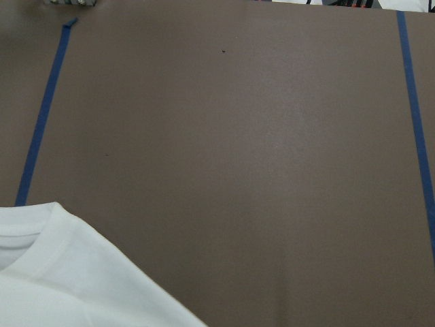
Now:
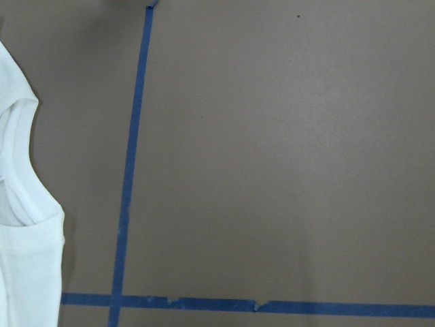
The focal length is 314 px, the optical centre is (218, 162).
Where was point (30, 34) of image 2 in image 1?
out of view
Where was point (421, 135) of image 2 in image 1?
[330, 189]
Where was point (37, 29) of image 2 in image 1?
out of view
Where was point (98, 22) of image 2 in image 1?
[9, 38]
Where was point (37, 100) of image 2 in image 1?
out of view
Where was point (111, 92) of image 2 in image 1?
[11, 119]
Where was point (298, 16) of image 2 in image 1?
[224, 51]
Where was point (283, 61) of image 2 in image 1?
[201, 99]
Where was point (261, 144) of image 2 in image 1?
[167, 189]
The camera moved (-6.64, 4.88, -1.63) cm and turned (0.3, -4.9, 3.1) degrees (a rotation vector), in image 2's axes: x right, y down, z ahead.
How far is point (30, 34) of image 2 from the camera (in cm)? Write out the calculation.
Match in image 1: out of view, so can't triangulate
Estimated depth ≈ 40.3 cm
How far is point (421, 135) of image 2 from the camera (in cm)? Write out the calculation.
Match in image 1: (330, 189)
Lens distortion: small
Corrected for the turn = (330, 189) rotated by (-0.3, 4.9, -3.1) degrees = (363, 185)
Shift in x = 363 − 421 = -58 px
Pixels from centre = 363 − 218 = 145 px
Depth = (focal length × move right − pixels from centre × move ahead) / shift = (314 × (-6.64) − 145 × (-1.63)) / (-58) = (-2084.96 − (-236.35)) / (-58) = -1848.61 / (-58) = 31.9 cm
